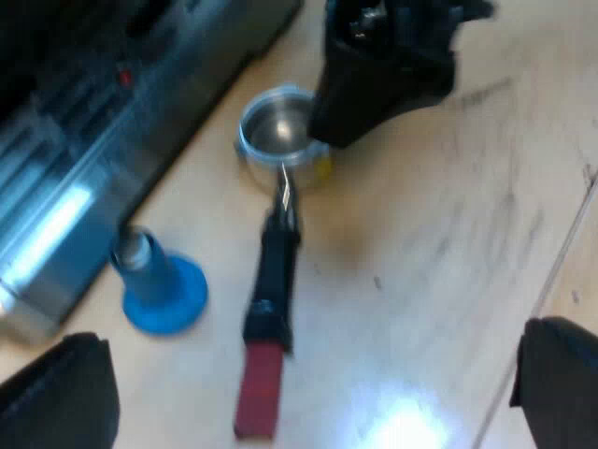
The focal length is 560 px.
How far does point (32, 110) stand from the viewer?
0.346 m

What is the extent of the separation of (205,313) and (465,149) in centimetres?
20.5

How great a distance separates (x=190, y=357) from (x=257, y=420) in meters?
0.059

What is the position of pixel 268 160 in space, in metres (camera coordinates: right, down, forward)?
(-0.023, -0.048, 0.346)

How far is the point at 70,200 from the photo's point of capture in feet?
1.055

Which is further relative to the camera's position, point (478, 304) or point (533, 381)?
point (478, 304)

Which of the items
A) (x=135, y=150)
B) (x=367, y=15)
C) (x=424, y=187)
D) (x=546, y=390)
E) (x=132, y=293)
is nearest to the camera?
(x=546, y=390)

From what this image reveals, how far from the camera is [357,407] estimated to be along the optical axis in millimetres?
318

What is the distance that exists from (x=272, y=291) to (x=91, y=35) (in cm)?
20.7

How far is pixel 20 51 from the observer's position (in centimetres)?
36.7

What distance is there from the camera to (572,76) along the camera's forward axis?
1.338 ft

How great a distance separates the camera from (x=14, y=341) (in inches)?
12.63

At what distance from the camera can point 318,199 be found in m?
0.376

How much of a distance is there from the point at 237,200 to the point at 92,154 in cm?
9.4

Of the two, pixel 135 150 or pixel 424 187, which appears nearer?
pixel 135 150

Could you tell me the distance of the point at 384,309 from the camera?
342mm

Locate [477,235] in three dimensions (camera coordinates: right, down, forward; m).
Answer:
(0.108, -0.002, 0.359)

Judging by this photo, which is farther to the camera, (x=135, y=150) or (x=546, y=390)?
(x=135, y=150)

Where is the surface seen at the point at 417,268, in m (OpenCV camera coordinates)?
(0.069, 0.019, 0.351)

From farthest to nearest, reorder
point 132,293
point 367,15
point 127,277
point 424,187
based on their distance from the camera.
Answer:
point 424,187, point 132,293, point 127,277, point 367,15

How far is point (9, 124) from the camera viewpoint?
34.3cm

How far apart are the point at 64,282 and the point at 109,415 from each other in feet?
0.803

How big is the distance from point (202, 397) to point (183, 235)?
10.5 cm
